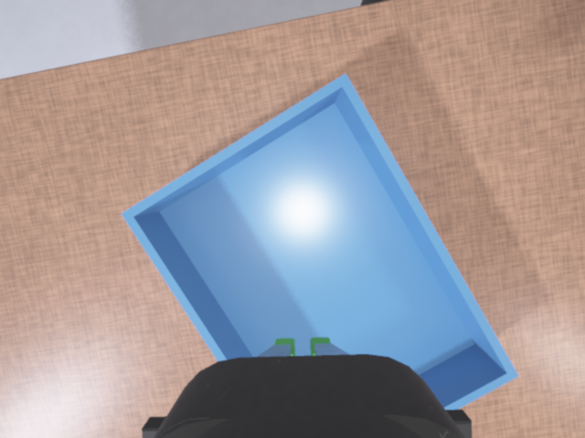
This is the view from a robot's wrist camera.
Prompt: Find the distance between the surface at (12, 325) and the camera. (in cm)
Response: 35.1 centimetres

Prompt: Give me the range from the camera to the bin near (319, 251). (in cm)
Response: 33.7 centimetres

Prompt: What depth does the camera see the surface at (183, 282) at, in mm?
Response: 298 millimetres

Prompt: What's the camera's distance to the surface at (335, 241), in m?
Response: 0.336 metres

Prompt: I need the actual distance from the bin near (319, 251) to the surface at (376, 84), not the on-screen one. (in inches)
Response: 6.7 inches

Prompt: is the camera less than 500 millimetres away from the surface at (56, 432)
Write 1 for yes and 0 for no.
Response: 1

